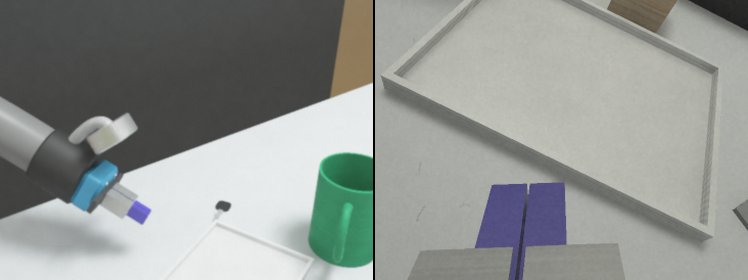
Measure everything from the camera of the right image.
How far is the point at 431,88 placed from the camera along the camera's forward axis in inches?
6.56

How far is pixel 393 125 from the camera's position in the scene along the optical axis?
0.154 m

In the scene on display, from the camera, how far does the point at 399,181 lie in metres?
0.142

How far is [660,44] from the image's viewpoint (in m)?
0.235

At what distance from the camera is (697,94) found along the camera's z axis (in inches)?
8.78

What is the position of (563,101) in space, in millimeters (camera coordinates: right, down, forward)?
(1, -23, 186)

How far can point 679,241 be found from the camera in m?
0.165

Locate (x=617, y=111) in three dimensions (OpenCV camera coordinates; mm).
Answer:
(34, -17, 194)

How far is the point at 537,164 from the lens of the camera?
165mm

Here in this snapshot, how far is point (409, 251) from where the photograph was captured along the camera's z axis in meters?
0.130

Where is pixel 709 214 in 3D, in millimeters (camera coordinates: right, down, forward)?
(76, 38, 165)

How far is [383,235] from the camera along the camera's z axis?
131mm

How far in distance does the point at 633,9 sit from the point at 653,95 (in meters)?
0.077

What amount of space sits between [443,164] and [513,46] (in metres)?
0.088
